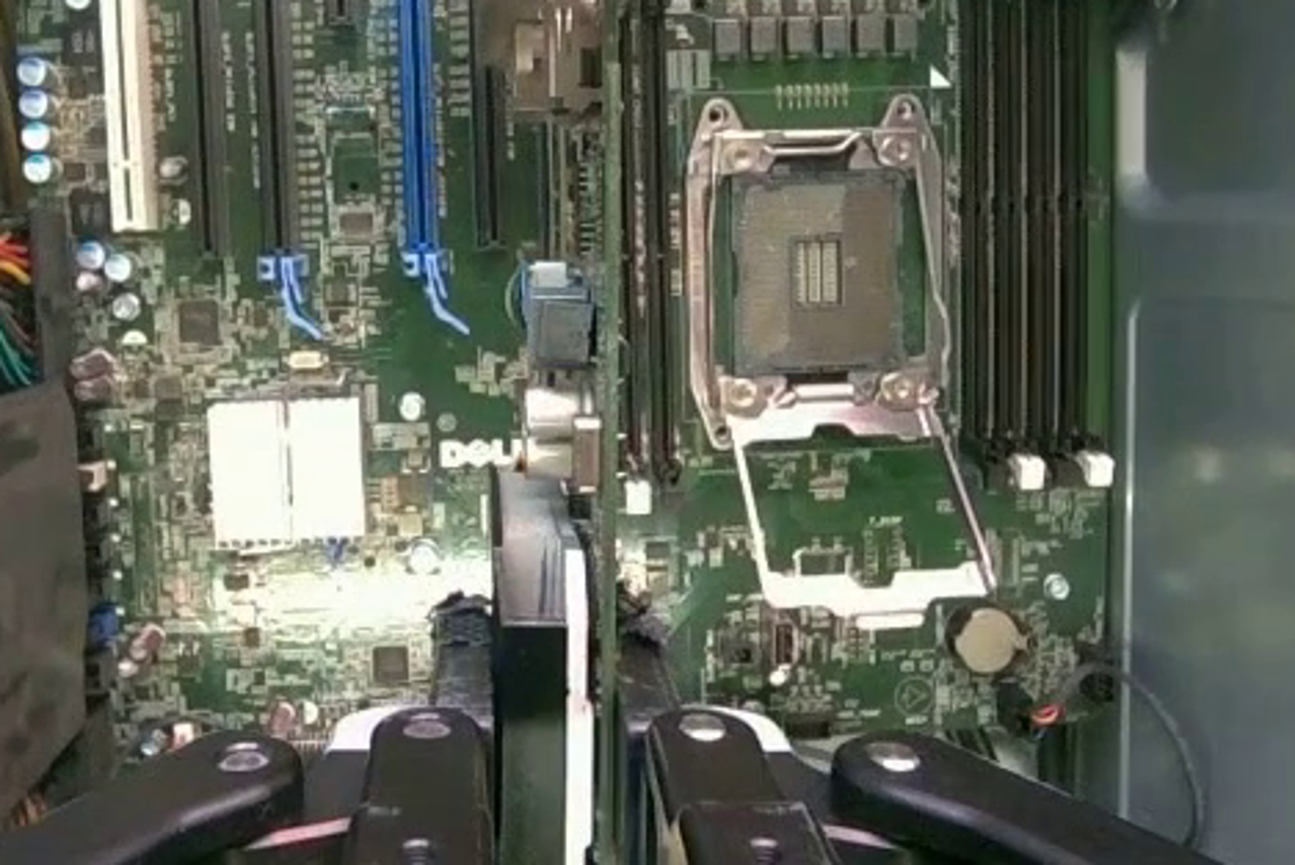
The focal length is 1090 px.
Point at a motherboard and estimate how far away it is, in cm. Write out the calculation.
Position in the image: (316, 214)
Edges: (82, 291), (1106, 209)
Size in the image = √((1106 - 82)² + (291 - 209)²) = 1027 px
Real size ≈ 30.2 cm
Depth = focal length × real size / size in the image = 1090 × 30.2 / 1027 = 32.1 cm
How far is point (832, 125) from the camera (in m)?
0.319
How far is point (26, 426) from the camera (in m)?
0.267
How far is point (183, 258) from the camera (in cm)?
31.7
